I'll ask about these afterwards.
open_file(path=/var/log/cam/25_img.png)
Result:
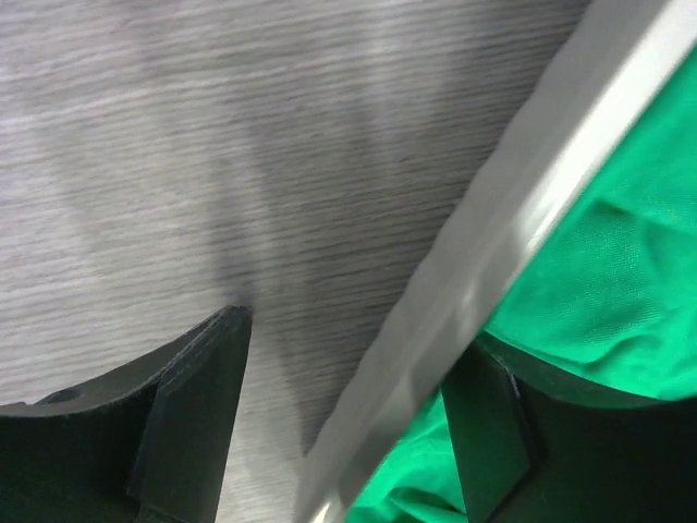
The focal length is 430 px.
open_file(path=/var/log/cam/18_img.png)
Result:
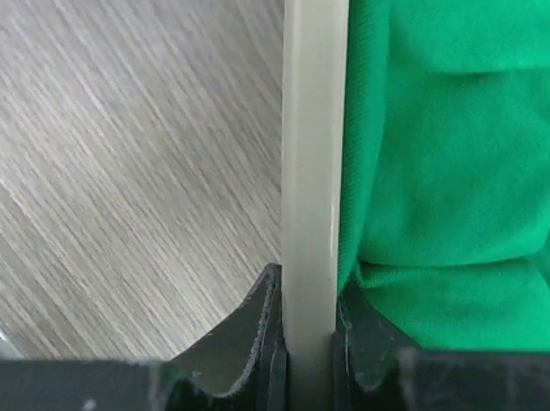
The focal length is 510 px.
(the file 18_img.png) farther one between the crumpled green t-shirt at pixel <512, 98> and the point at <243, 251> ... The point at <243, 251>.
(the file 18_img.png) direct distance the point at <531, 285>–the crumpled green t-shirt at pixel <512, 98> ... 67 millimetres.
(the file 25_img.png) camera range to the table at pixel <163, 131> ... 123 millimetres.
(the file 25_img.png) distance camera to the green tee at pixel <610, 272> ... 135 millimetres.
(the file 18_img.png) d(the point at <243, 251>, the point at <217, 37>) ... 76 millimetres.
